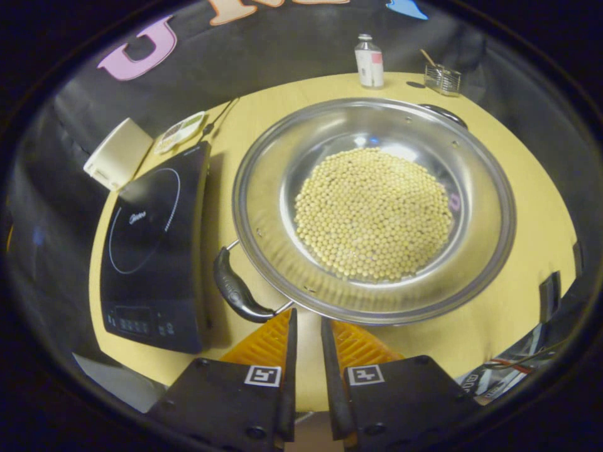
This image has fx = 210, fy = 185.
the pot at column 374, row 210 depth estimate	214 millimeters
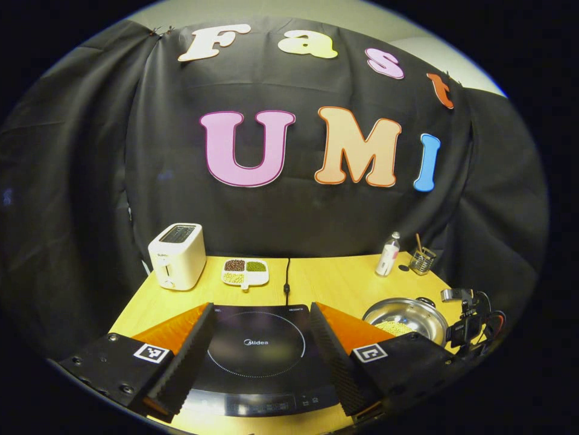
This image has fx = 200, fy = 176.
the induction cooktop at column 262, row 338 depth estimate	318 millimeters
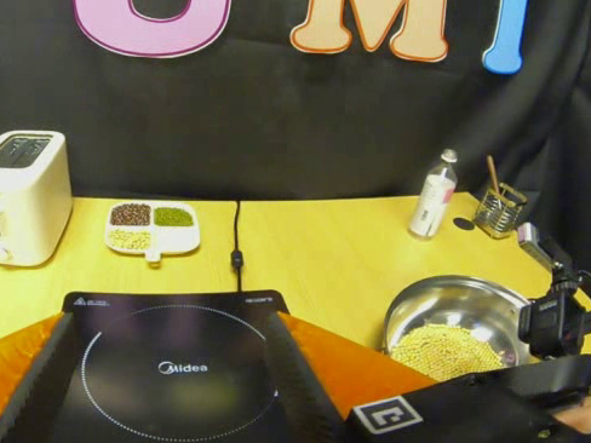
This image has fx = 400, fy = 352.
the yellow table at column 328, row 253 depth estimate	672 millimeters
